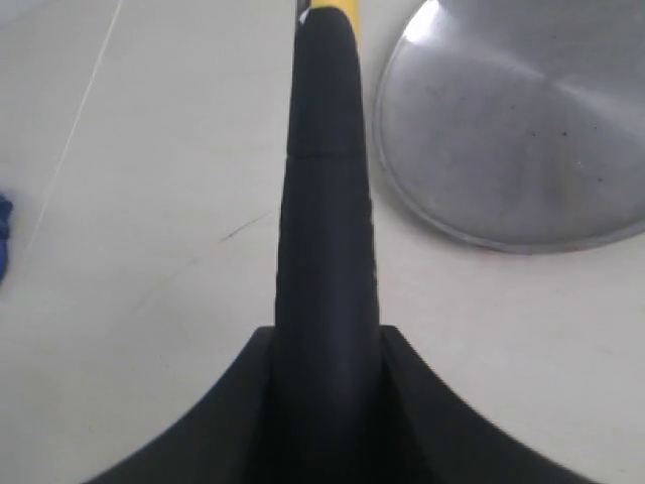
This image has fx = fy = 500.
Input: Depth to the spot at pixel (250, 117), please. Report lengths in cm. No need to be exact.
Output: 44 cm.
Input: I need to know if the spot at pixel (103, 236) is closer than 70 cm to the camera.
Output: Yes.
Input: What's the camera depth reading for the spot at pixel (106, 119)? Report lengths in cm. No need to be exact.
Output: 61 cm.
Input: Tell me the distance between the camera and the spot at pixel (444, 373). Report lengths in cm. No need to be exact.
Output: 26 cm.
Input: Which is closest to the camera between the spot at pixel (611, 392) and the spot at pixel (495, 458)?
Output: The spot at pixel (495, 458).
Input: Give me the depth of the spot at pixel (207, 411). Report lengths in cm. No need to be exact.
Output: 8 cm.
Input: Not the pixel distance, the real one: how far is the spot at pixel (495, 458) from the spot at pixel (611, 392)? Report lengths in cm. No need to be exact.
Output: 19 cm.
